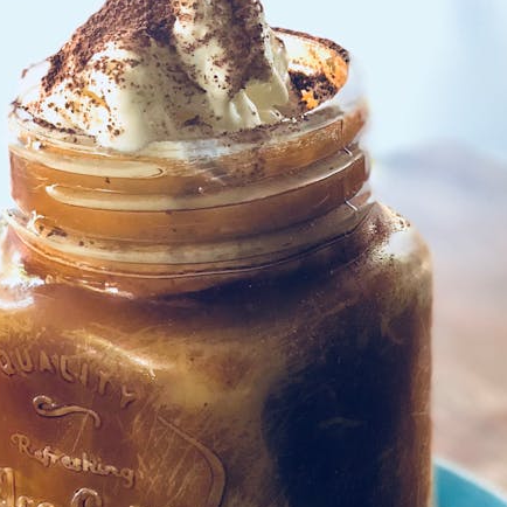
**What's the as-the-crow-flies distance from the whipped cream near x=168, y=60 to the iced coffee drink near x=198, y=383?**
0.056 m

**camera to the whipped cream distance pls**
0.331 m

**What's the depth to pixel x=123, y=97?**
0.324 m

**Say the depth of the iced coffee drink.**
0.320 m

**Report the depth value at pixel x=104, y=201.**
0.322 m

